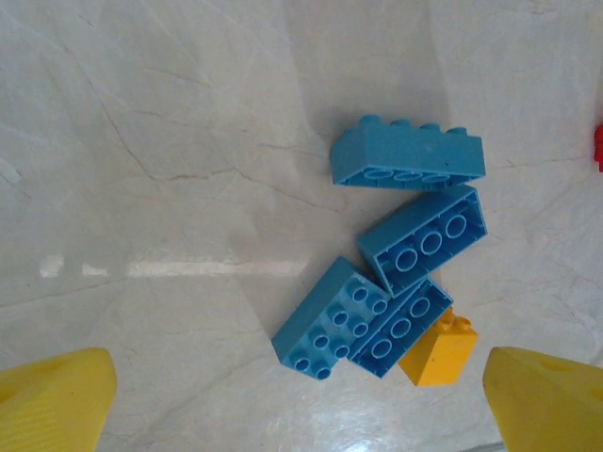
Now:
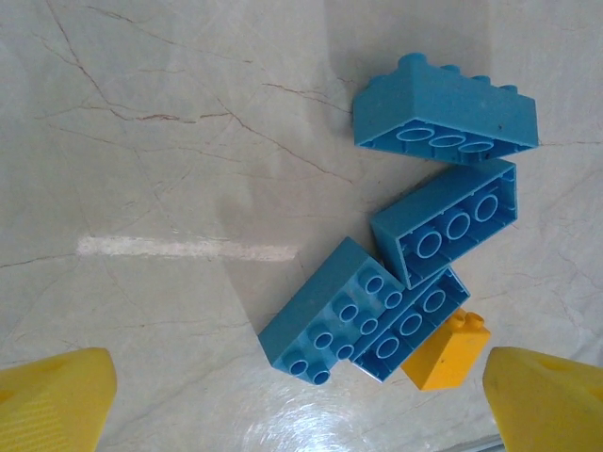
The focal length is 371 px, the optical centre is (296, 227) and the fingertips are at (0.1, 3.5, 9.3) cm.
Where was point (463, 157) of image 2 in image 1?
[431, 185]
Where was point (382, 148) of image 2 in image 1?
[357, 184]
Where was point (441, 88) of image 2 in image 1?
[389, 141]
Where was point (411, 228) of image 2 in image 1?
[386, 247]
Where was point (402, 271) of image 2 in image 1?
[384, 283]
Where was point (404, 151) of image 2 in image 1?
[377, 185]
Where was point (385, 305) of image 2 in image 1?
[373, 312]
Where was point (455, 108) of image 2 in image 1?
[403, 155]
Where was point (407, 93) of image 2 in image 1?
[362, 147]
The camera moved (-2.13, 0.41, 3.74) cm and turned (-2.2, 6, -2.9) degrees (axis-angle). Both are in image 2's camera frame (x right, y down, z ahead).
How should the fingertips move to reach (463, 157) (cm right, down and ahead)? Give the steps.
Match in image 1: (431, 185)
Lens distortion: small
Without the rotation = (431, 185) rotated by (2.2, -6, 2.9) degrees = (391, 178)
Disparity in x = 391 - 463 = -72 px
Pixels from centre = 391 - 296 = 95 px
Depth = (focal length * move right - pixels from centre * move ahead) / disparity = (371 * (-2.13) - 95 * 3.74) / (-72) = (-790.23 - 355.3) / (-72) = -1145.53 / (-72) = 15.9 cm
Right of the camera = (x - centre x) * depth / focal length = (463 - 296) * 15.9 / 371 = 7.2 cm
Down from the camera = (y - centre y) * depth / focal length = (157 - 227) * 15.9 / 371 = -3.0 cm
Offset = (right, down, depth) - fingertips = (7.2, -3.0, 15.9) - (0.1, 3.5, 9.3) = (7.1, -6.5, 6.6) cm
Between the fingers? no
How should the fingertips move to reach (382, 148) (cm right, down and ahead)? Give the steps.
Match in image 1: (357, 184)
Lens distortion: small
Without the rotation = (357, 184) rotated by (2.2, -6, 2.9) degrees = (320, 172)
Disparity in x = 320 - 382 = -62 px
Pixels from centre = 320 - 296 = 24 px
Depth = (focal length * move right - pixels from centre * move ahead) / disparity = (371 * (-2.13) - 24 * 3.74) / (-62) = (-790.23 - 89.76) / (-62) = -879.99 / (-62) = 14.2 cm
Right of the camera = (x - centre x) * depth / focal length = (382 - 296) * 14.2 / 371 = 3.3 cm
Down from the camera = (y - centre y) * depth / focal length = (148 - 227) * 14.2 / 371 = -3.0 cm
Offset = (right, down, depth) - fingertips = (3.3, -3.0, 14.2) - (0.1, 3.5, 9.3) = (3.2, -6.5, 4.9) cm
Between the fingers? no
